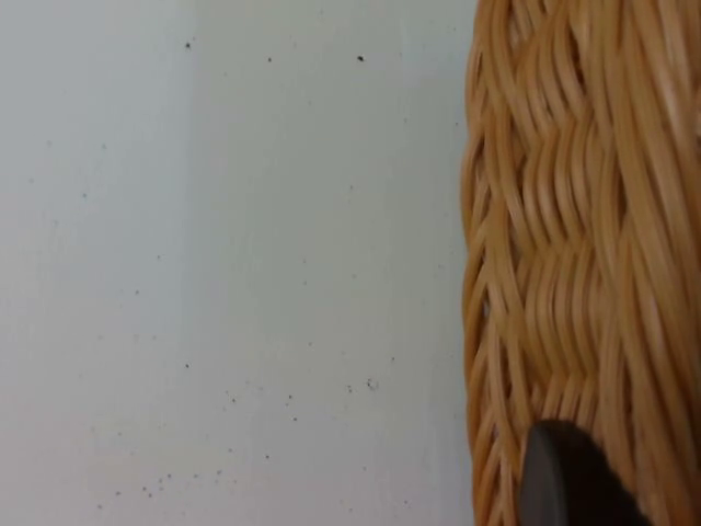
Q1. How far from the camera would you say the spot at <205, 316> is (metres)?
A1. Close to 0.153 metres.

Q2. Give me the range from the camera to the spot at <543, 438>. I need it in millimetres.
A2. That's 109 millimetres.

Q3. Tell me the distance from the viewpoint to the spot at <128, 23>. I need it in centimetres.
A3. The spot at <128, 23> sits about 15.5 centimetres away.

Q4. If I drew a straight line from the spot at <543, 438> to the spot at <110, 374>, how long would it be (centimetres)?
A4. Close to 8.9 centimetres.

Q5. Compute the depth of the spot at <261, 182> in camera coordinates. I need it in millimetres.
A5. The camera is 162 millimetres from the spot at <261, 182>.

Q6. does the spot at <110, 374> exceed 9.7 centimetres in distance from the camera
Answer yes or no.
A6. Yes

